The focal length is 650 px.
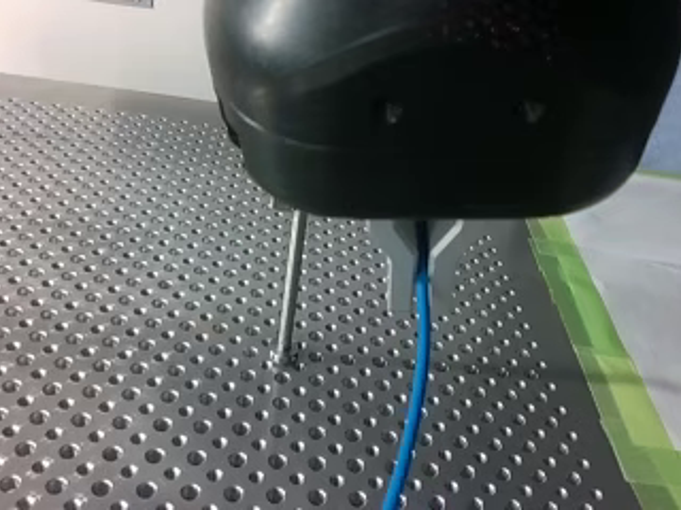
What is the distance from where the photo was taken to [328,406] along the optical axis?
0.367m

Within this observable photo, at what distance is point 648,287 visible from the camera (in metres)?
0.541

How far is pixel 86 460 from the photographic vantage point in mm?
317

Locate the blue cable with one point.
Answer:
[418, 394]

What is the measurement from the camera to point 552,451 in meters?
0.362

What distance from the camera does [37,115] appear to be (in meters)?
0.636

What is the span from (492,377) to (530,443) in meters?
0.053

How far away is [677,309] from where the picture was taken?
523mm

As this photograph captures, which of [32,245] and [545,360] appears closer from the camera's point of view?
[545,360]

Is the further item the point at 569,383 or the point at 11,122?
the point at 11,122

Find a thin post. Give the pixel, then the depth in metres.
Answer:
(290, 281), 0.362 metres

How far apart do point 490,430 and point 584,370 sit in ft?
0.328

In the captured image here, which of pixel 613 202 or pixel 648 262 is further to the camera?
pixel 613 202

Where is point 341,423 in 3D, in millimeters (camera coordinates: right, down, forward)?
(1, 94, 358)

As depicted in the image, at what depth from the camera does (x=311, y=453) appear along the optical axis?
33.8 cm

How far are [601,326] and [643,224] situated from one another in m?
0.223

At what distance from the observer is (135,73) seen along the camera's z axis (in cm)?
86.2

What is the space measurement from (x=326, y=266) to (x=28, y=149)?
0.288 m

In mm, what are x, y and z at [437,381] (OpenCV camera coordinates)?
(60, 79, 397)
